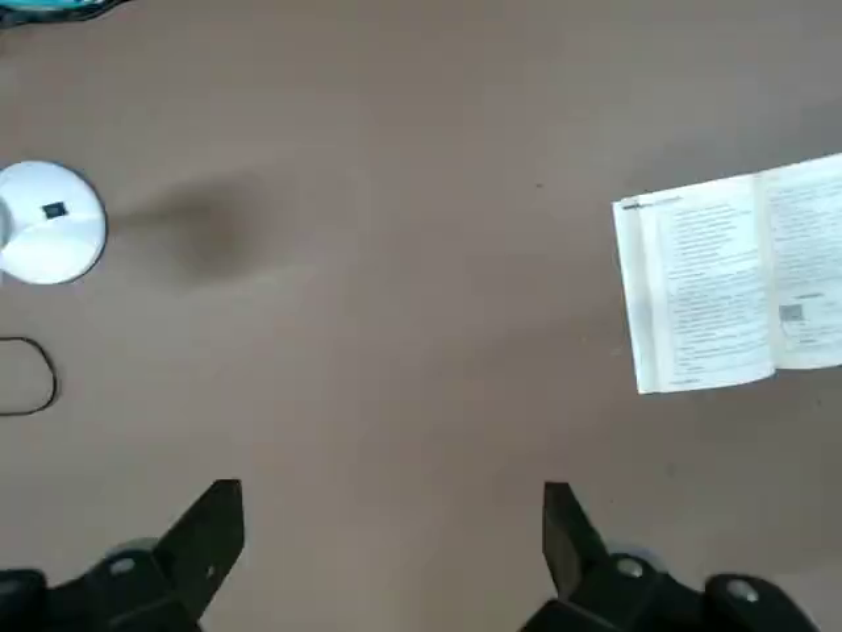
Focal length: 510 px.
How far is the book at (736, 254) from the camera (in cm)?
59.3
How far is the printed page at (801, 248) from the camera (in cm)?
59.7
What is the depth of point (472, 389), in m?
0.63
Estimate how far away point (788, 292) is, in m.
0.60
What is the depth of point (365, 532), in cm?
65.2
